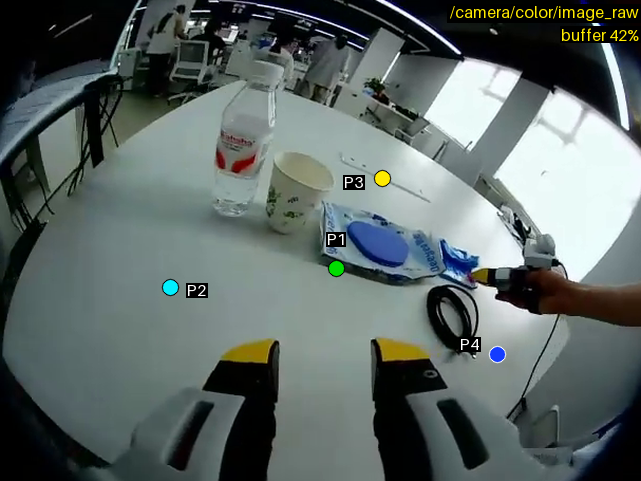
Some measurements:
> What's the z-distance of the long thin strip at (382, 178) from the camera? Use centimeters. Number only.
53.1
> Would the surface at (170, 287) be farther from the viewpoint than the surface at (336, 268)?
No.
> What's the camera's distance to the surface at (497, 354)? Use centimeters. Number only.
27.6
